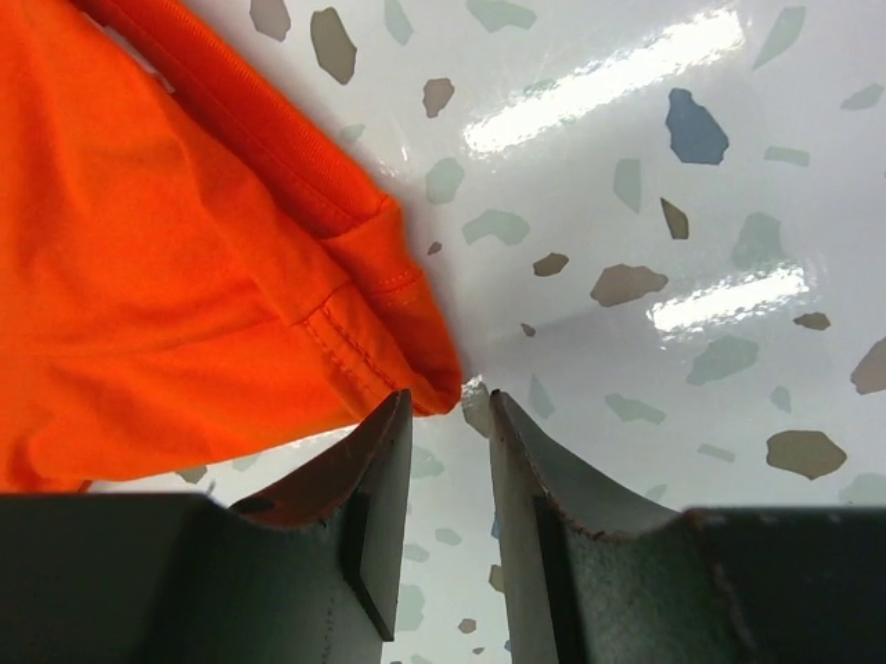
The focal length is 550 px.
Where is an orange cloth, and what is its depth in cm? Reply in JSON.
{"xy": [216, 298], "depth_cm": 17.9}
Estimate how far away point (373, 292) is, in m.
0.164
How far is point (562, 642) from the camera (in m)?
0.063
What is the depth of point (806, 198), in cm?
14.0
